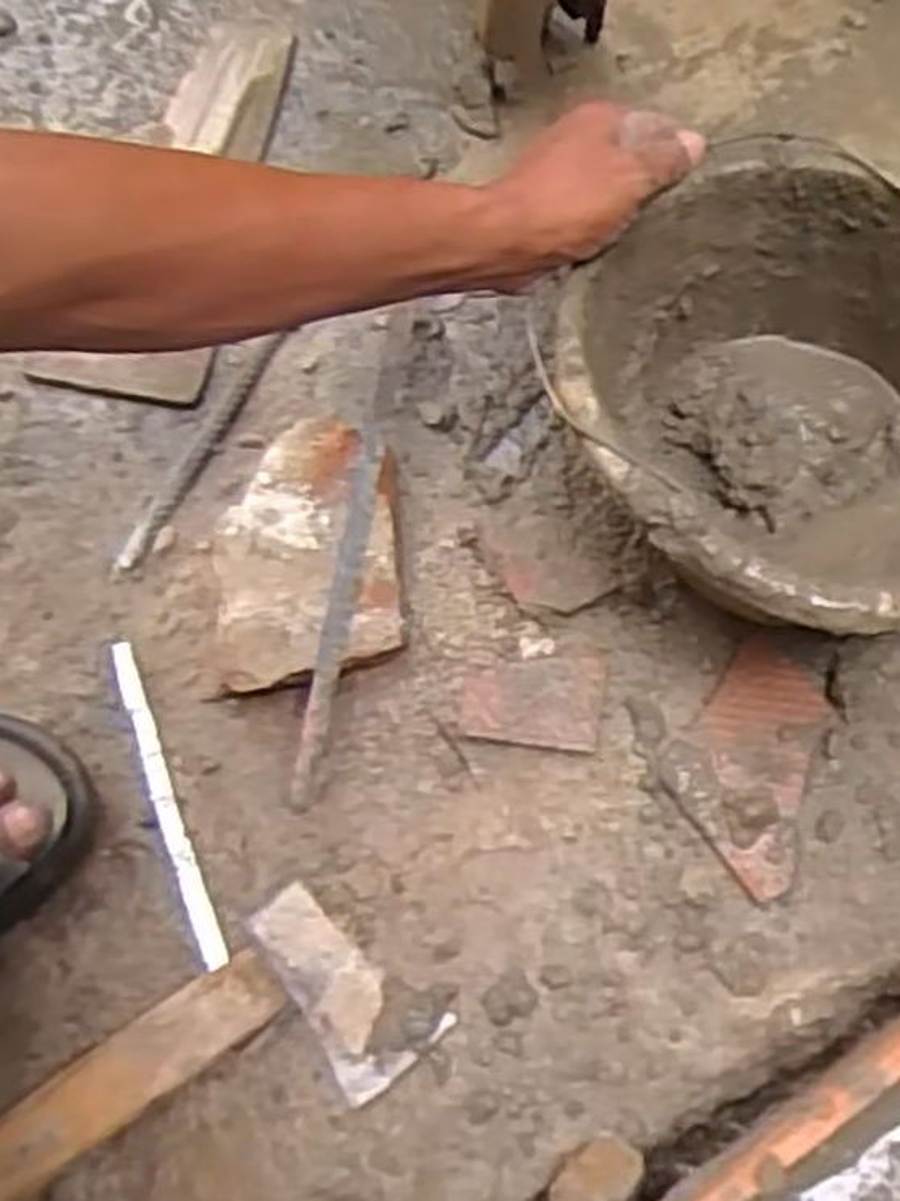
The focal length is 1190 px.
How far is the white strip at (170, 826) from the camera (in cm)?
59.9
